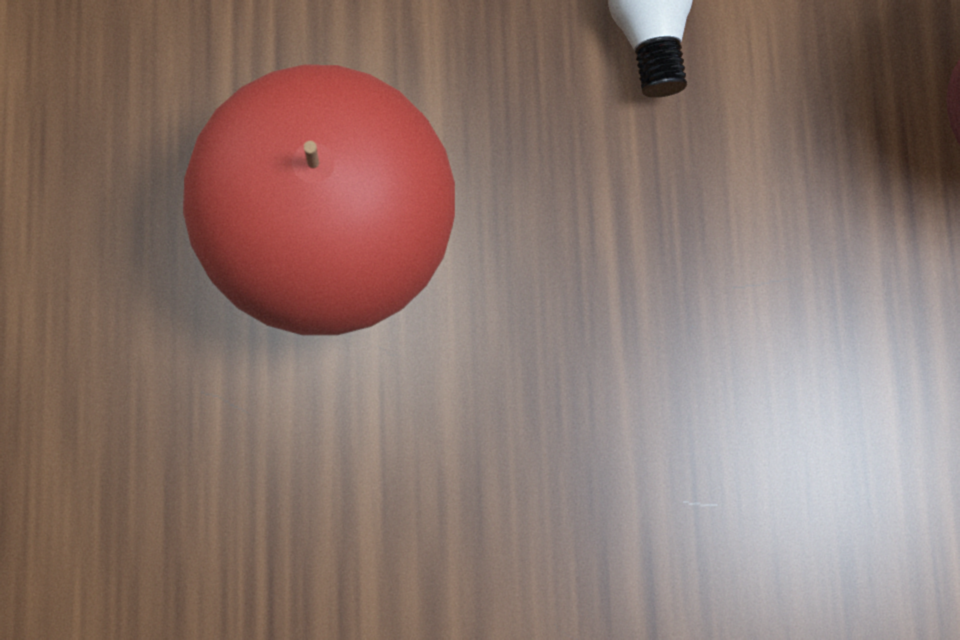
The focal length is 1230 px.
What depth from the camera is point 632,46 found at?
0.316m

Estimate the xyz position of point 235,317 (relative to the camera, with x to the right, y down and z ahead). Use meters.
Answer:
(-0.061, -0.001, 0.305)

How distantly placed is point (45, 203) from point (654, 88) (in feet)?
0.510

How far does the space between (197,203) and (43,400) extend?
0.072 m

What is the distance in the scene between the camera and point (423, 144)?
26.7cm

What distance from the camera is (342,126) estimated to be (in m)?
0.258

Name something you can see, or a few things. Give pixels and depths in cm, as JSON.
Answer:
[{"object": "bulb", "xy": [655, 41], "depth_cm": 30.9}]

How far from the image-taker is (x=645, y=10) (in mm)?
308

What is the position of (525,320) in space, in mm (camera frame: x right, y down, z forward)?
(11, 0, 310)

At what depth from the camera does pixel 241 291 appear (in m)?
0.266

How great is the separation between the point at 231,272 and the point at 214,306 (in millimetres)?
44

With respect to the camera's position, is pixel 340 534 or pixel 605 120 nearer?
pixel 340 534

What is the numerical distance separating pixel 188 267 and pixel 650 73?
126 mm

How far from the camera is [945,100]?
12.95 inches

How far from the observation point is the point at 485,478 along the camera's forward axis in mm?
301

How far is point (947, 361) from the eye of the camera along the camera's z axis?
1.034ft

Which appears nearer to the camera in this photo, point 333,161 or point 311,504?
point 333,161

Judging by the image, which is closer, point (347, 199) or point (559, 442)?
point (347, 199)
